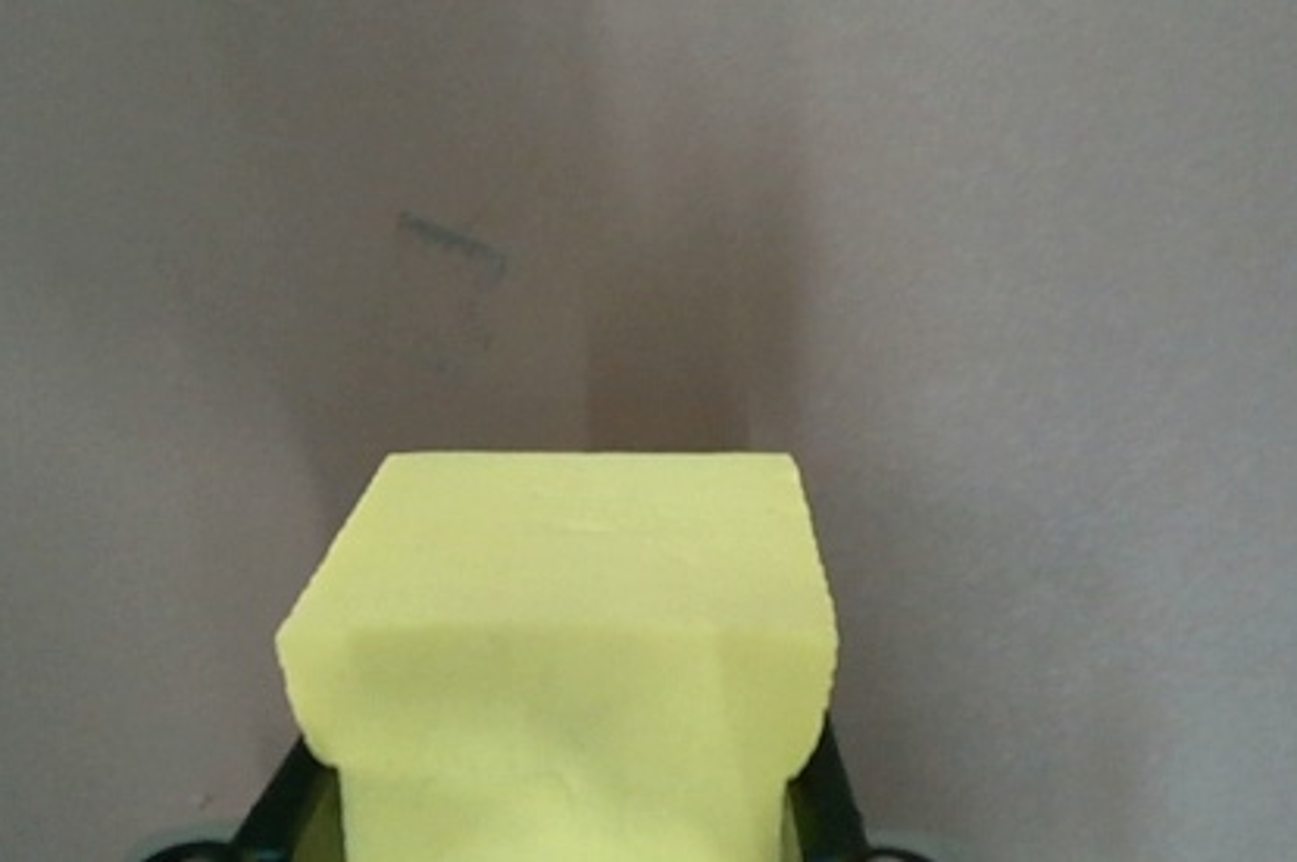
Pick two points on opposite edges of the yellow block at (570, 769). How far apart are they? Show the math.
True size ≈ 5.3 cm
Edges: (339, 769), (795, 769)
Size in the image = 795 − 339 = 456 px
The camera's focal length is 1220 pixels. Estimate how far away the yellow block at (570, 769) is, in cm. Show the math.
Depth = focal length × true size / size in the image = 1220 × 5.3 / 456 = 14.2 cm
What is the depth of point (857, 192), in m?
0.200
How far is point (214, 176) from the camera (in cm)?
20.7
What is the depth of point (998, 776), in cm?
22.0
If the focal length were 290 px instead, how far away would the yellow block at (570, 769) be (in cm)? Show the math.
Depth = focal length × true size / size in the image = 290 × 5.3 / 456 = 3.4 cm
